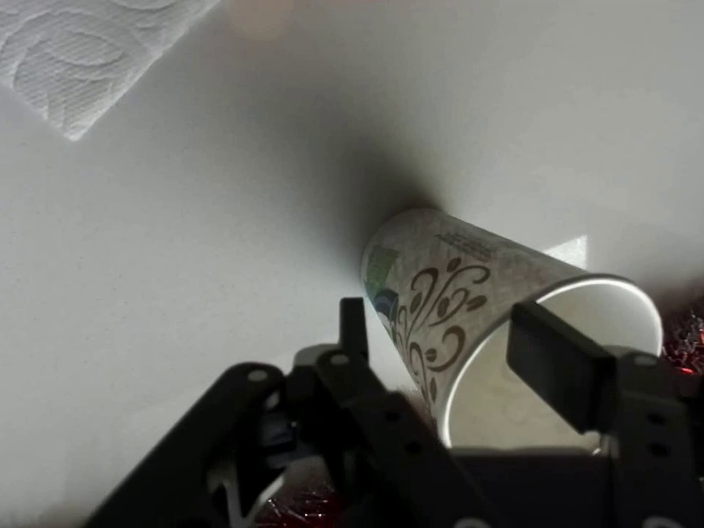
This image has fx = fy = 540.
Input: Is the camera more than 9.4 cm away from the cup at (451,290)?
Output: yes
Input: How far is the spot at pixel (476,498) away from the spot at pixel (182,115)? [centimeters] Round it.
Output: 18
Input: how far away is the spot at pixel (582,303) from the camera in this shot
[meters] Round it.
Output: 0.20
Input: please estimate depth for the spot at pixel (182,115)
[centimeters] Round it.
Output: 21
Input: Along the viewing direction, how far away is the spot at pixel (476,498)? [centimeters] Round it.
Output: 8
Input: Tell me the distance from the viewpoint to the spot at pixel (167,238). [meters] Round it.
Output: 0.23
